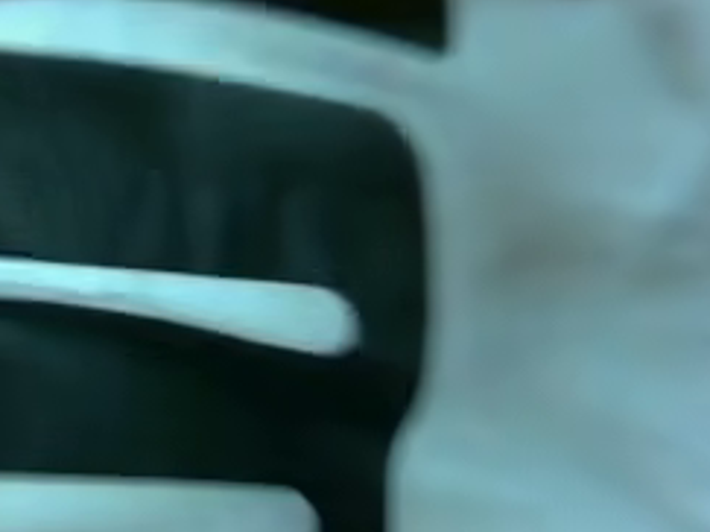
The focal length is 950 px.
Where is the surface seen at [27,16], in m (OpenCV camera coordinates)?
(-0.041, -0.031, 0.116)

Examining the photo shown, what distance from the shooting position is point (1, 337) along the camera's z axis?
10.5 cm

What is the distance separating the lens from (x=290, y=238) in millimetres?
121

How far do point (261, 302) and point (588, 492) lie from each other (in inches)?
2.23

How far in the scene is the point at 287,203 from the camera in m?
0.12

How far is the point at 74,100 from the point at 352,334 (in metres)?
0.04

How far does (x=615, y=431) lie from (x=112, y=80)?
87mm

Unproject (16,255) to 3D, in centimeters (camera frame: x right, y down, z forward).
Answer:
(-4.0, -0.1, 10.8)

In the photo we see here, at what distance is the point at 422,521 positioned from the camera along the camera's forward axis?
0.417 ft

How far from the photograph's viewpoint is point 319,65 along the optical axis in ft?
0.44

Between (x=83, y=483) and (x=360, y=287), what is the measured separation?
4.3cm

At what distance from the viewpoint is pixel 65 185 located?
0.11 meters

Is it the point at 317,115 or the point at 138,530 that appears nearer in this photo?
the point at 138,530

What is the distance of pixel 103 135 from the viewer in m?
0.12

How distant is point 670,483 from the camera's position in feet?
0.48

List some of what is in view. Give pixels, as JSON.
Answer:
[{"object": "T-shirt", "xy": [600, 302]}]
